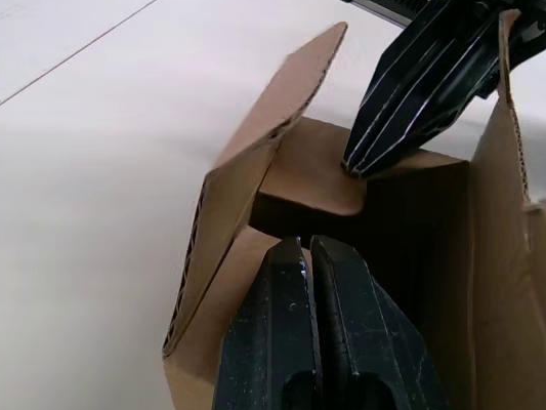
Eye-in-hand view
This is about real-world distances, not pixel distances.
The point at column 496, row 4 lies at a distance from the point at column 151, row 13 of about 29.4 centimeters.
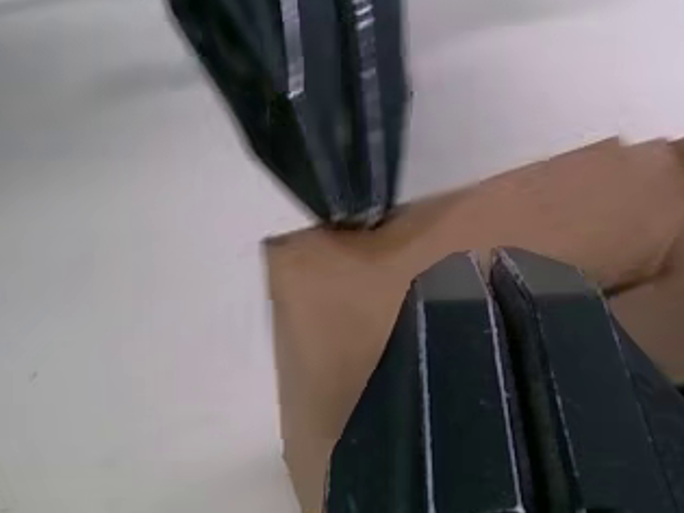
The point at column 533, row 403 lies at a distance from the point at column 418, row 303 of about 1.9 centimeters.
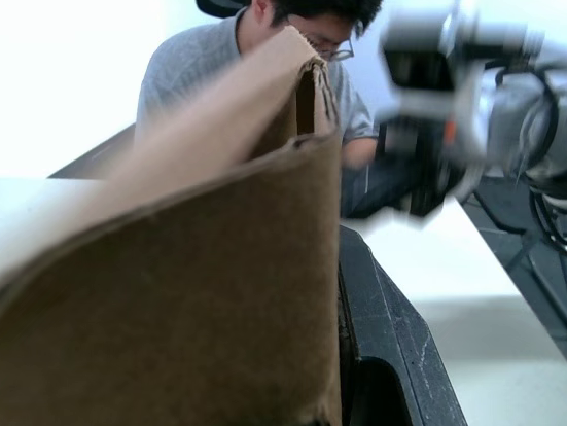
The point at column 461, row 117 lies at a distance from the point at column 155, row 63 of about 77.3 centimeters.
